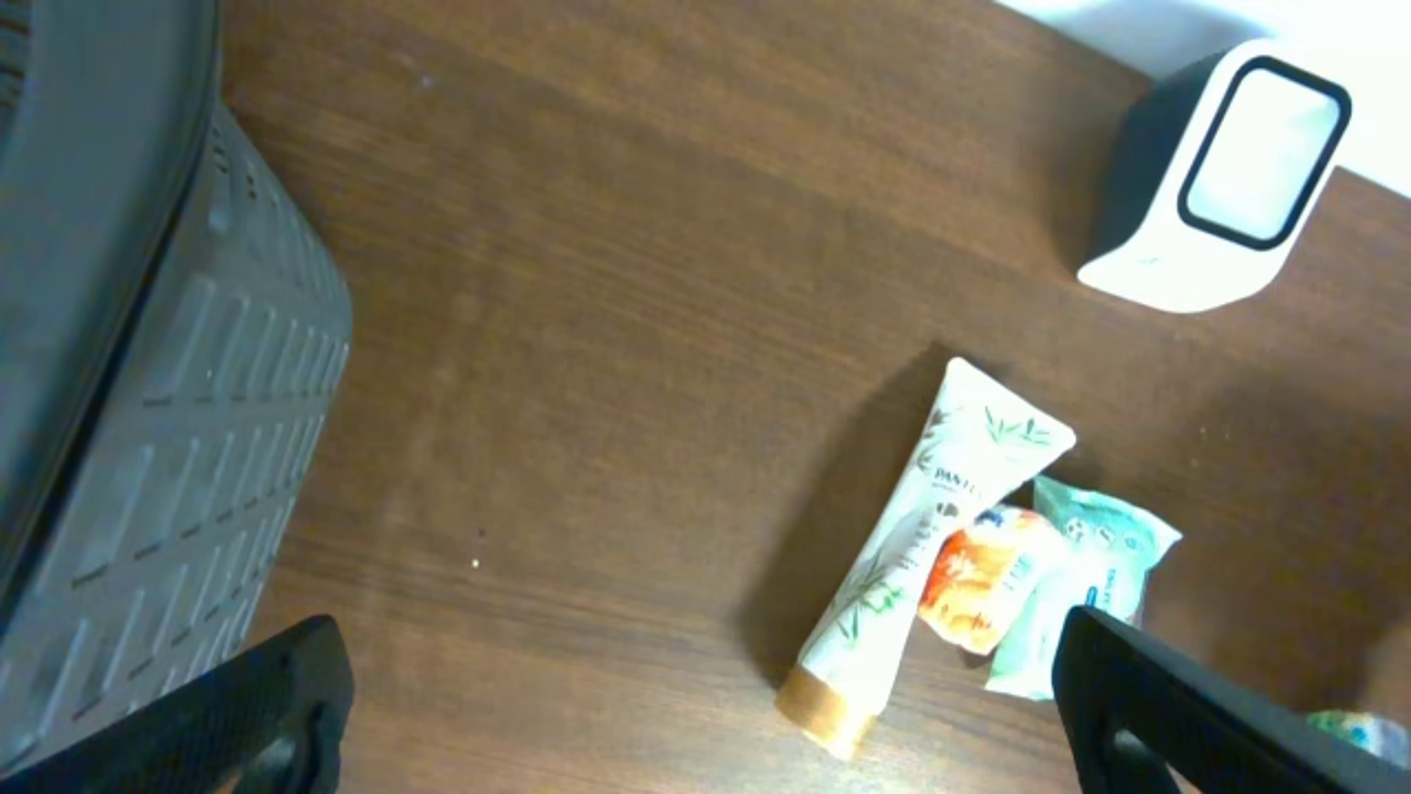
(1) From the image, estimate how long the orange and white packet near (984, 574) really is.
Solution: ~7.8 cm
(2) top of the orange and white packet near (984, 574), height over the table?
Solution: ~5.6 cm
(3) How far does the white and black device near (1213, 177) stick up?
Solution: ~9.1 cm
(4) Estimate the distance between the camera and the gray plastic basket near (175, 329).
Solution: ~14.0 cm
